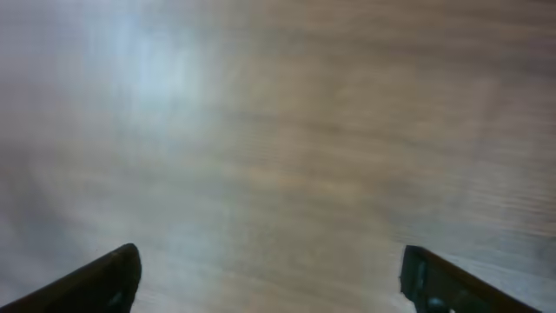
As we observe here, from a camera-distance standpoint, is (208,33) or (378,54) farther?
(208,33)

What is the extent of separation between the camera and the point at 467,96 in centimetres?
18.8

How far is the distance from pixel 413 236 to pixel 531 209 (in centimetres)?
7.7

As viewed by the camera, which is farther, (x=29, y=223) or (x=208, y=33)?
(x=29, y=223)

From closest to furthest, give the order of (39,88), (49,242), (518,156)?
1. (518,156)
2. (39,88)
3. (49,242)

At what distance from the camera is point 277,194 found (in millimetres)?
226

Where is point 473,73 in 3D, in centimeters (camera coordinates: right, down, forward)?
(13.1, -5.4, 18.5)

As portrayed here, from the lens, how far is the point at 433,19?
0.605ft

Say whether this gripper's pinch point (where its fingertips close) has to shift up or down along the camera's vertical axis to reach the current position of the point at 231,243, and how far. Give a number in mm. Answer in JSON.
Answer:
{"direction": "down", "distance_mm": 41}

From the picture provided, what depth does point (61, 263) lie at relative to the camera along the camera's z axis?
0.941 ft

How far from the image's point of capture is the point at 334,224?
221 mm

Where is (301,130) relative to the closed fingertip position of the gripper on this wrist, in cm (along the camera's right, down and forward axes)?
(2.0, -5.4, 11.9)

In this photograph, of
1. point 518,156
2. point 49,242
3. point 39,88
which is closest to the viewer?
point 518,156

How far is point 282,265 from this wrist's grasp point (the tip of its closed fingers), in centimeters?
15.2

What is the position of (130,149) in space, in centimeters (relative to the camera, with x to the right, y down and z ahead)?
(-12.8, -0.5, 24.8)

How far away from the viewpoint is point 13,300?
31.0 centimetres

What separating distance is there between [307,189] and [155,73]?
15.6cm

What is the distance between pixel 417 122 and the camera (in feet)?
0.645

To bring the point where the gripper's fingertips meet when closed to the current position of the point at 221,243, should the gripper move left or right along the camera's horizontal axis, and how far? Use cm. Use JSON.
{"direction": "left", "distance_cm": 4.6}

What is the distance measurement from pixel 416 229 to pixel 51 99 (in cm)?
33.2

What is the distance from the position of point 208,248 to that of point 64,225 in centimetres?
15.4

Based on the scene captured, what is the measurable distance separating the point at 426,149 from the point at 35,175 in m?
0.352

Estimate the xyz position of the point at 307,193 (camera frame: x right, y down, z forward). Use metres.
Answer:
(0.025, 0.030, 0.221)

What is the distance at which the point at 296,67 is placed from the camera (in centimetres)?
20.7

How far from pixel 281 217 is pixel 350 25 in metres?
0.152

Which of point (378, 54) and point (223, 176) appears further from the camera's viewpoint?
point (223, 176)

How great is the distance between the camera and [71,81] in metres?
0.249
